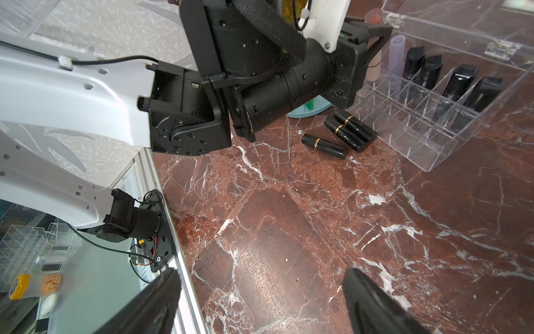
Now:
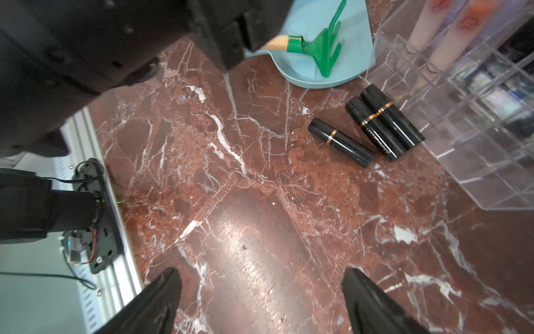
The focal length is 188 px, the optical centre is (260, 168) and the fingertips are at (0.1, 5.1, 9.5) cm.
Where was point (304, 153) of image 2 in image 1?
[302, 159]
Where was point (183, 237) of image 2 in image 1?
[220, 232]
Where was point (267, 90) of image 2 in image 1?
[274, 124]
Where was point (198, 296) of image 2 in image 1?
[232, 274]
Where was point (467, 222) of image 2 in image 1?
[417, 182]
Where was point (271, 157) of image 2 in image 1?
[279, 166]
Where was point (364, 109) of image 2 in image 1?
[335, 123]
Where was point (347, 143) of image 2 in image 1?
[327, 145]
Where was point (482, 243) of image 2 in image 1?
[430, 194]
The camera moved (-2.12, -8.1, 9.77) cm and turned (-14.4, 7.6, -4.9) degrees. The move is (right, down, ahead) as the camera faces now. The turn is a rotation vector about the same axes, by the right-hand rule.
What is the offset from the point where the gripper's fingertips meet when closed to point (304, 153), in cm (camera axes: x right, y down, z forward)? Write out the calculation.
Same point in image 1: (302, 159)
Lens distortion: small
Without the rotation = (302, 159) rotated by (14.4, -7.6, 4.9) degrees = (280, 113)
Shift in y = 113 − 153 = -40 px
Pixels from centre = 113 − 168 = -55 px
Depth = (focal length × move down − pixels from centre × move ahead) ÷ shift = (188 × (-8.1) − (-55) × 9.77) ÷ (-40) = (-1522.8 − (-537.35)) ÷ (-40) = -985.45 ÷ (-40) = 24.6 cm
Right of the camera ≈ 5.8 cm
Down from the camera ≈ -1.8 cm
Offset = (right, down, depth) − fingertips = (5.8, -1.8, 24.6) − (0.1, 5.1, 9.5) = (5.7, -6.9, 15.1) cm
Between the fingers? no
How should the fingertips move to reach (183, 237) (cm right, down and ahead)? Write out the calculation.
Same point in image 1: (220, 232)
Lens distortion: small
Without the rotation = (220, 232) rotated by (14.4, -7.6, 4.9) degrees = (192, 179)
Shift in y = 179 − 237 = -58 px
Pixels from centre = 179 − 168 = 11 px
Depth = (focal length × move down − pixels from centre × move ahead) ÷ shift = (188 × (-8.1) − 11 × 9.77) ÷ (-58) = (-1522.8 − 107.47) ÷ (-58) = -1630.27 ÷ (-58) = 28.1 cm
Right of the camera ≈ -11.5 cm
Down from the camera ≈ 9.6 cm
Offset = (right, down, depth) − fingertips = (-11.5, 9.6, 28.1) − (0.1, 5.1, 9.5) = (-11.6, 4.5, 18.6) cm
Between the fingers? no
